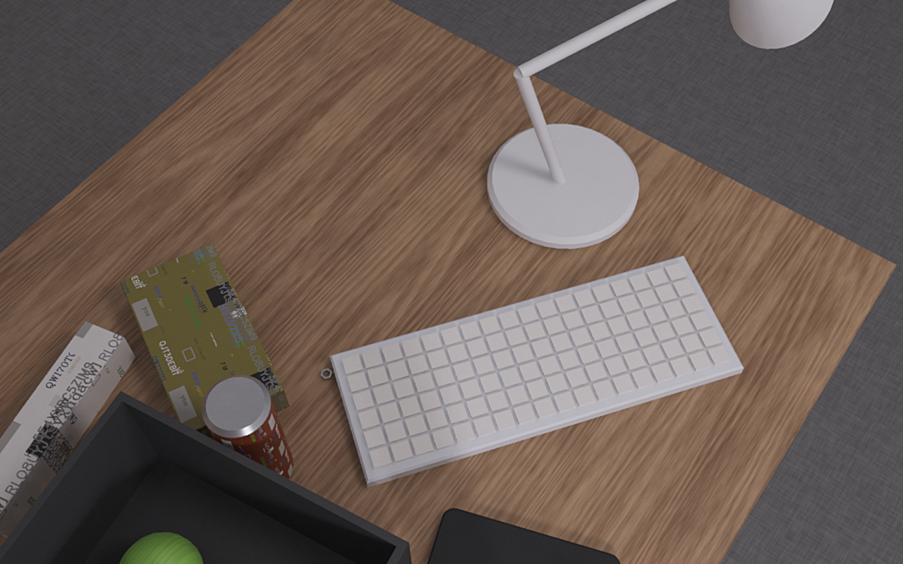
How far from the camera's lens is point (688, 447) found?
888 millimetres

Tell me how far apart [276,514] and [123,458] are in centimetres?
13.3

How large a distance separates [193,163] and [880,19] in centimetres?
197.7

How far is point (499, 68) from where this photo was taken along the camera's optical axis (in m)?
1.131

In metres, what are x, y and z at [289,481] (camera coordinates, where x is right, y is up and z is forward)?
(-0.121, -0.149, 0.747)

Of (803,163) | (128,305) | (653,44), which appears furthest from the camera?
(653,44)

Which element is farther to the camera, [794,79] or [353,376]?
[794,79]

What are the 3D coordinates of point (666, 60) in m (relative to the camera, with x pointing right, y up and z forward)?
(0.510, 0.526, 2.370)

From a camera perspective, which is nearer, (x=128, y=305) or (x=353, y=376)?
(x=353, y=376)

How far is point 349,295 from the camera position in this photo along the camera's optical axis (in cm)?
97.3

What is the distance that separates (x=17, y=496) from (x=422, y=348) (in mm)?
366

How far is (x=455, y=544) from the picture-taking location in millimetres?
834

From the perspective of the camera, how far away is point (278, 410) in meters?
0.905

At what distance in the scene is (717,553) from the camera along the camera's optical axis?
2.748 feet

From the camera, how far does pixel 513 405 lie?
0.892m

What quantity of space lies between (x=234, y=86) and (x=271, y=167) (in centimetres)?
12.6

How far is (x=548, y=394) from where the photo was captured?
897mm
